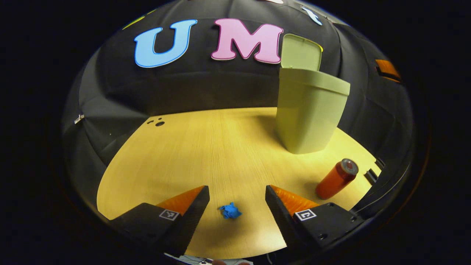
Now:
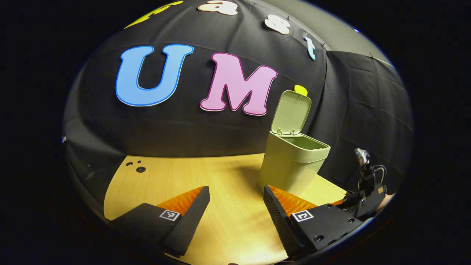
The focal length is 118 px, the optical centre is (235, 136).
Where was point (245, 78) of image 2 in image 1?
[251, 33]
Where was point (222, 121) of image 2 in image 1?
[234, 69]
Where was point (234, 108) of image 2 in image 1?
[245, 56]
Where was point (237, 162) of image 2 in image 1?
[254, 112]
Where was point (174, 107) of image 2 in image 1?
[188, 62]
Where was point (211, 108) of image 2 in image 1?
[222, 58]
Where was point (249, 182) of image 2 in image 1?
[266, 129]
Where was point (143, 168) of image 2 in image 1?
[162, 123]
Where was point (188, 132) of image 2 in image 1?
[204, 83]
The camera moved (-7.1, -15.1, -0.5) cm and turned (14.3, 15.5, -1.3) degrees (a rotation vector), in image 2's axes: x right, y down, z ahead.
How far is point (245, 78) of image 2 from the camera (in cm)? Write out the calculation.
In image 1: (251, 33)
Lens distortion: too large to triangulate
Depth ≈ 47.7 cm
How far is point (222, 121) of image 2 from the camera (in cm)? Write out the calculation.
In image 1: (234, 69)
Lens distortion: too large to triangulate
Depth ≈ 54.9 cm
